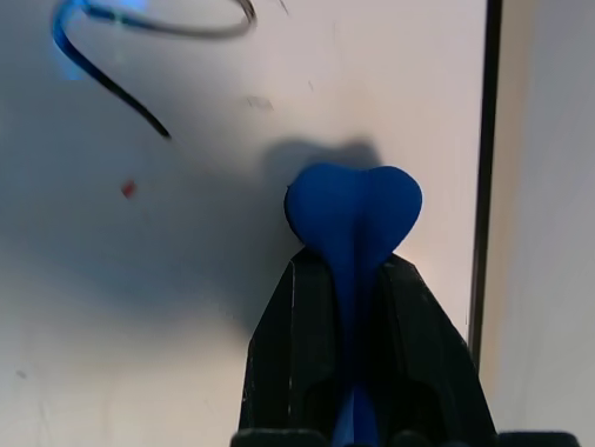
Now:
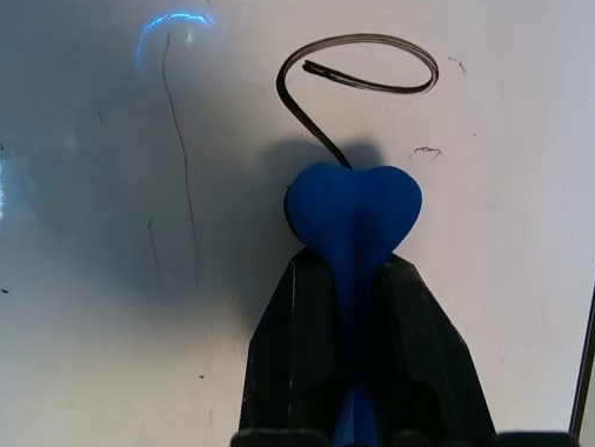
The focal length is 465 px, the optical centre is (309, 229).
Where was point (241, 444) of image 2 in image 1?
on the gripper
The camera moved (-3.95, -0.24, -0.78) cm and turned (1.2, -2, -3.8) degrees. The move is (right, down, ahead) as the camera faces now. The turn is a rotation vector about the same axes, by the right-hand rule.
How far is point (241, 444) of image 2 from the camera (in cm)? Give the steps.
In image 1: it moves with the camera, so can't triangulate
Depth ≈ 6.2 cm
